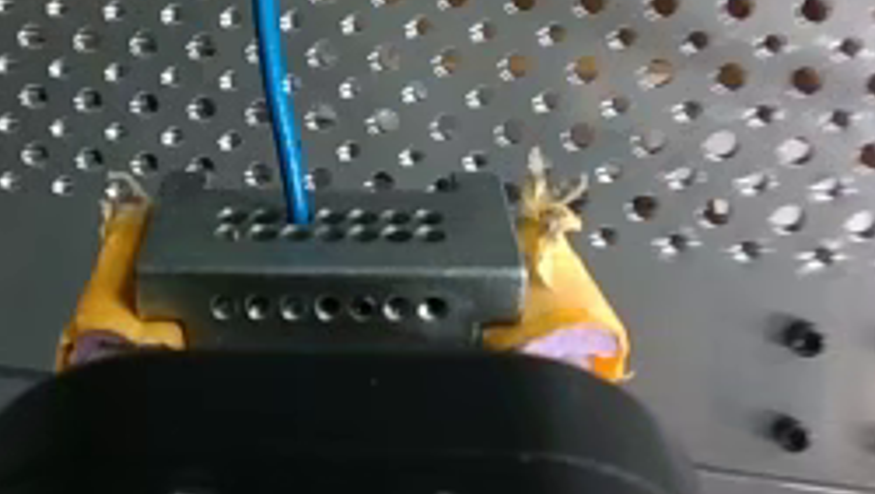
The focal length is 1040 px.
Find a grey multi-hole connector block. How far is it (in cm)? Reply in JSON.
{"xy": [397, 275], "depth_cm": 11.5}
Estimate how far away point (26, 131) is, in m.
0.357
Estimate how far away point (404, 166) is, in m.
0.330
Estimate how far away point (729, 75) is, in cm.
30.5
